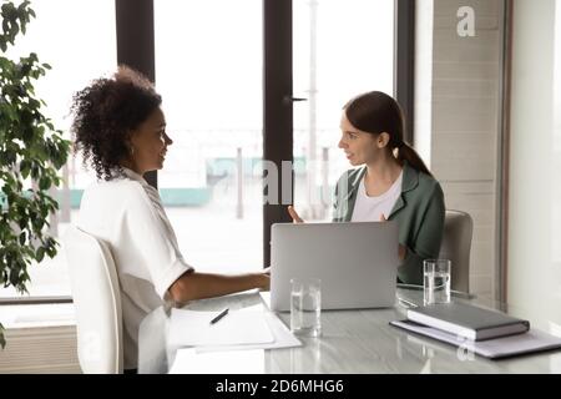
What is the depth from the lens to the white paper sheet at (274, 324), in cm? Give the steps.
Edges: (196, 348), (302, 344)
Real span across the line of sight ≈ 19.7 cm
Span in pixels = sqrt((302 - 196)^2 + (348 - 344)^2) = 106 px
Focal length ≈ 620 px
Distance = focal length * real span / span in pixels = 620 * 19.7 / 106 = 115.2 cm
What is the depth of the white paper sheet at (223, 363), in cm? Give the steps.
Edges: (173, 361), (265, 361)
Real span across the line of sight ≈ 15.4 cm
Span in pixels = 265 - 173 = 92 px
Distance = focal length * real span / span in pixels = 620 * 15.4 / 92 = 103.8 cm
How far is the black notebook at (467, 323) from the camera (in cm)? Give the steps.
Edges: (406, 315), (529, 329)
Real span across the line of sight ≈ 23.1 cm
Span in pixels = sqrt((529 - 406)^2 + (329 - 315)^2) = 124 px
Distance = focal length * real span / span in pixels = 620 * 23.1 / 124 = 115.5 cm
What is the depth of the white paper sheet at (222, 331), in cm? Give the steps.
Edges: (168, 328), (270, 326)
Real span across the line of sight ≈ 20.0 cm
Span in pixels = sqrt((270 - 168)^2 + (328 - 326)^2) = 102 px
Distance = focal length * real span / span in pixels = 620 * 20.0 / 102 = 121.6 cm
